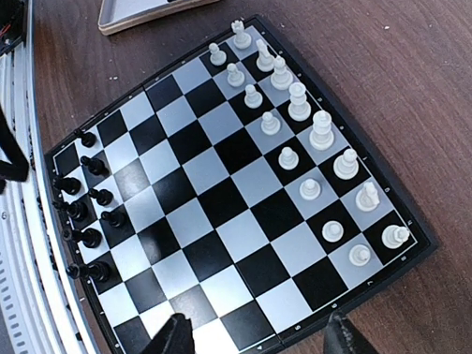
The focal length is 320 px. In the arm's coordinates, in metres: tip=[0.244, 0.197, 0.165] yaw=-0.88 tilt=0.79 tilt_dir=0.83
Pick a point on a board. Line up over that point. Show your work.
Board: at (221, 244)
Going straight down, the gripper lands at: (284, 297)
Gap right in the picture ≈ -0.048 m
Gap up in the picture ≈ 0.042 m
Picture right, in the arm's axes = (cos(yaw), sin(yaw)) = (cos(-0.88), sin(-0.88)) = (0.637, -0.771)
Picture up, in the arm's axes = (-sin(yaw), cos(yaw)) = (0.771, 0.637)
Move = gap right × picture right + gap up × picture up = -0.048 × (0.637, -0.771) + 0.042 × (0.771, 0.637) = (0.002, 0.064) m
New position = tip + move = (0.244, 0.197) + (0.002, 0.064) = (0.246, 0.261) m
Length of the move = √(0.002² + 0.064²) = 0.064 m
Already lined up (within 0.02 m)? 0.064 ≥ 0.02, so no
